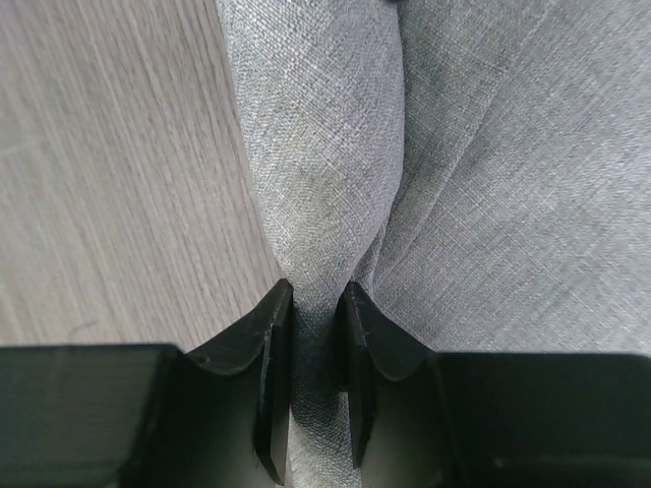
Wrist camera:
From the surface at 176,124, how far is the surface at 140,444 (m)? 0.133 meters or so.
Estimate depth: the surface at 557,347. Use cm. Roughly 15.5 centimeters.
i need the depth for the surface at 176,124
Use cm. Around 14.4 centimeters.
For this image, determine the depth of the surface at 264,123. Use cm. 11.5 centimeters from the camera.
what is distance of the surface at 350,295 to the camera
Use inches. That's 4.9 inches.
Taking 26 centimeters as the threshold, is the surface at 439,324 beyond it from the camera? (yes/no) no
